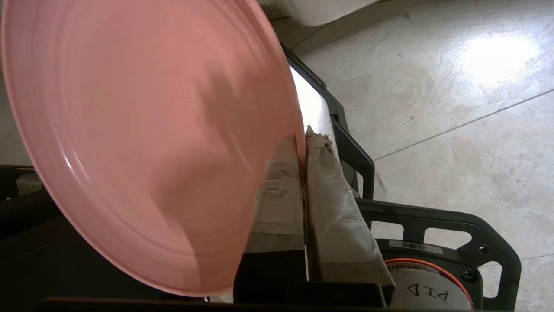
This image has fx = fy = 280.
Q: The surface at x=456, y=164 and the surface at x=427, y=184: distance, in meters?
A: around 0.075 meters
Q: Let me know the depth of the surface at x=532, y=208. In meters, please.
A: around 0.579 meters
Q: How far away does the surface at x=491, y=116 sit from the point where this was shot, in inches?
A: around 22.1 inches
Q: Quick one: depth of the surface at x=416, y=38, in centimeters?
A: around 57.2 centimeters
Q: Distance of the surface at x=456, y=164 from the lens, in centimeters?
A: around 60.8 centimeters
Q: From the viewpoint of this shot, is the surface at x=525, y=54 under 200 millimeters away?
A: nope
